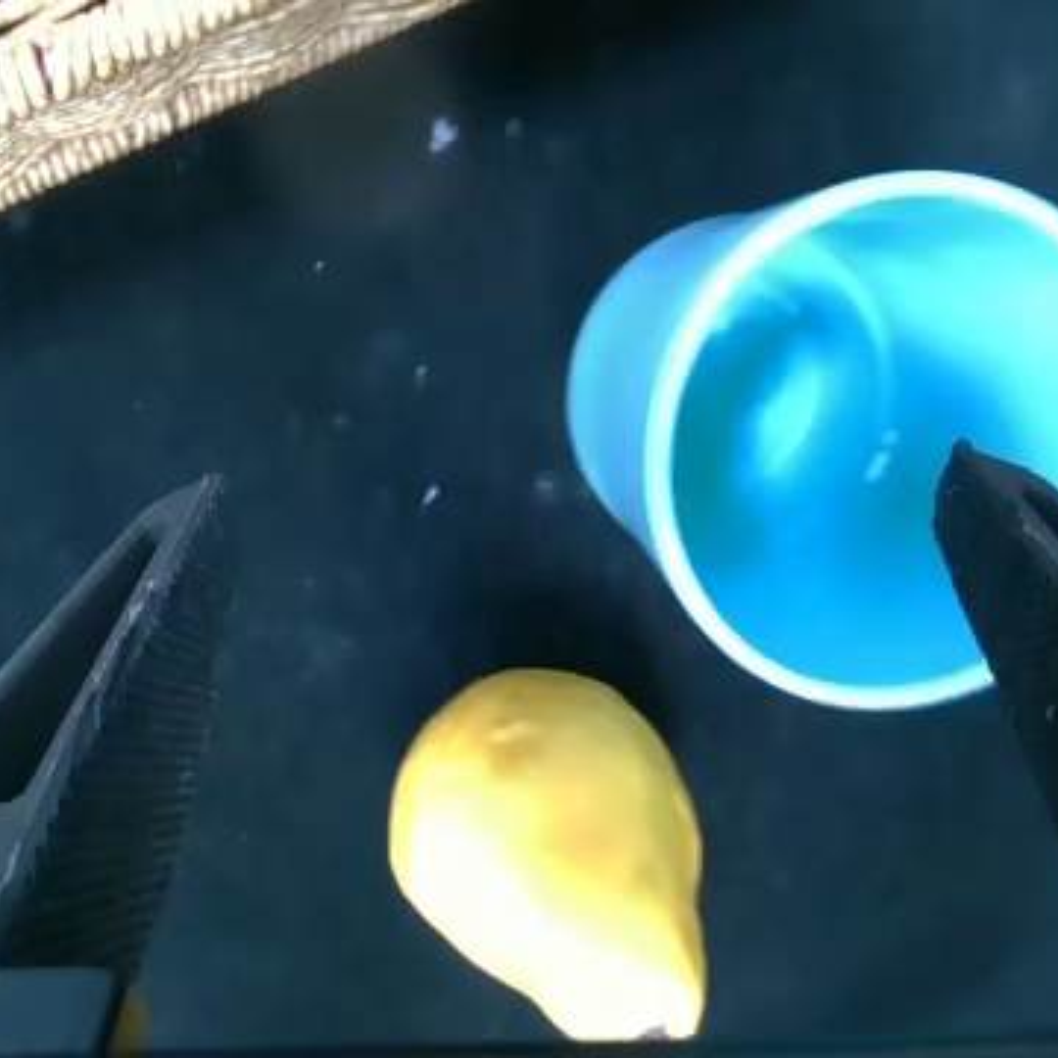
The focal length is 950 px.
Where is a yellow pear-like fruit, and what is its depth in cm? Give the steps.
Position in the image: (545, 827)
Edges: (392, 855), (700, 855)
Span in the image = 700 - 392 = 308 px
Physical span ~ 6.7 cm
Distance = focal length * physical span / span in the image = 950 * 6.7 / 308 = 20.7 cm
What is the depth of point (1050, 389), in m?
0.15
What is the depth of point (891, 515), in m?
0.19
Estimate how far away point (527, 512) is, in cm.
23.0
